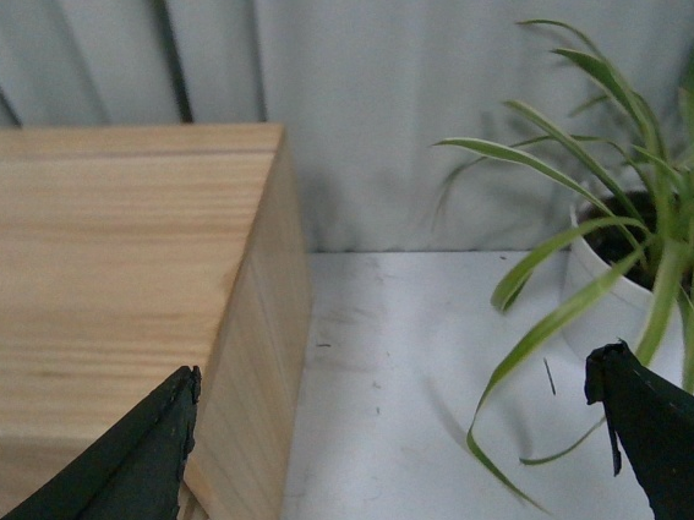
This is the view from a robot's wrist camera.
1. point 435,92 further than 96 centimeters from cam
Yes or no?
No.
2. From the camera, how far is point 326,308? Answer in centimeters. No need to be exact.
Roughly 52 centimeters.
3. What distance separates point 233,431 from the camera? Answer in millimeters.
Roughly 251 millimeters.
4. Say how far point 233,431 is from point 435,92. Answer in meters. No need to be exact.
Roughly 0.31 meters.
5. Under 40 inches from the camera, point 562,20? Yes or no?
Yes.
